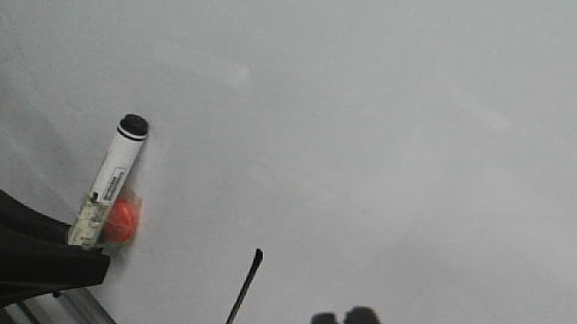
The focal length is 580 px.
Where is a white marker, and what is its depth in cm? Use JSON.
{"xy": [133, 127], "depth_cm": 32.0}
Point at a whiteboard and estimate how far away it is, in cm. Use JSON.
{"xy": [459, 124], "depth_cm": 21.7}
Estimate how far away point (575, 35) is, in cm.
18.8
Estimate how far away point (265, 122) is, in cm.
27.3
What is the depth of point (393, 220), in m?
0.243
